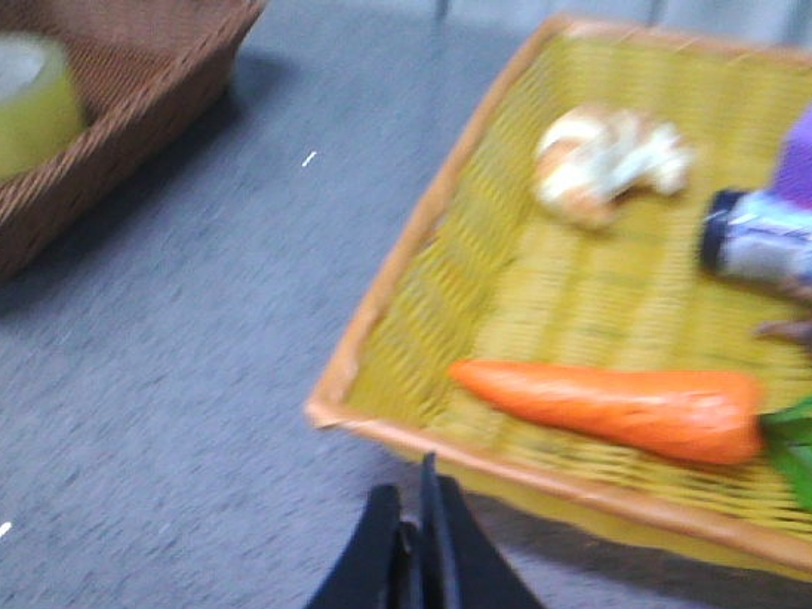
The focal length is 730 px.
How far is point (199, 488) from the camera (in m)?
0.35
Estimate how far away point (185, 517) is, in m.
0.34
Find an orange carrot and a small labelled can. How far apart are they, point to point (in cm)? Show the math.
Orange carrot: at (698, 415), depth ≈ 31.8 cm
Small labelled can: at (760, 237), depth ≈ 40.2 cm
Difference across the image ≈ 11.1 cm
Depth difference = 40.2 - 31.8 = 8.4 cm
Distance = √(difference across the image² + depth difference²) = √(11.1² + 8.4²) = 13.9 cm
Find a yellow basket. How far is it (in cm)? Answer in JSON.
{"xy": [485, 277], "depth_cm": 42.8}
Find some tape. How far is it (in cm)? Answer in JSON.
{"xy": [8, 107], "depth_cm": 47.2}
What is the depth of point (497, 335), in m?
0.40
